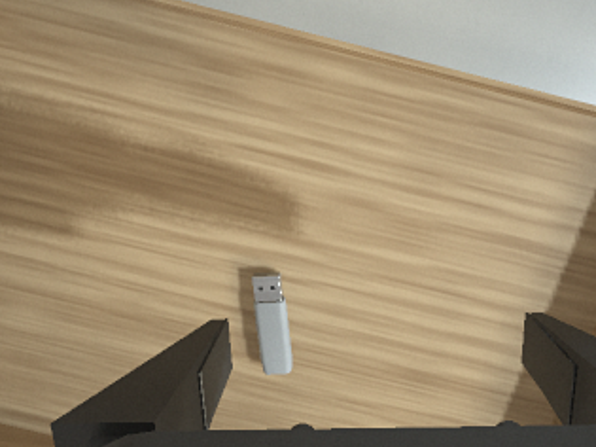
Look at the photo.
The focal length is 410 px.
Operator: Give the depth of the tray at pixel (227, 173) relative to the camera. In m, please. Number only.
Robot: 0.175
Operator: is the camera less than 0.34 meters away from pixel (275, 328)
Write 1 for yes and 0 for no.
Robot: 1
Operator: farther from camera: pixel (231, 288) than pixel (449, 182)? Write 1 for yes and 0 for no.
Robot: 1
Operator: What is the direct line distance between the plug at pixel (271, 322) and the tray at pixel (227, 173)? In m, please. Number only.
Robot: 0.068
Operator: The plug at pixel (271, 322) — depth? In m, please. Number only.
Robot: 0.185
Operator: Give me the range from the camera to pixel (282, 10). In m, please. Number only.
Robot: 0.157
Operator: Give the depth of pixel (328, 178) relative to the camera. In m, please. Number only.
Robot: 0.171
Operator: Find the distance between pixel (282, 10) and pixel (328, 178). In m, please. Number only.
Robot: 0.069
